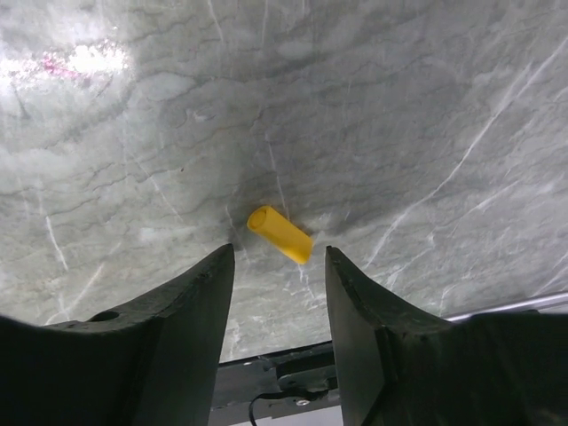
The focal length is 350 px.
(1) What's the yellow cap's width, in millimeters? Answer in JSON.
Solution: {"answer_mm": 12}
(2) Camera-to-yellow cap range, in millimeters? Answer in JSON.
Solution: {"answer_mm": 142}
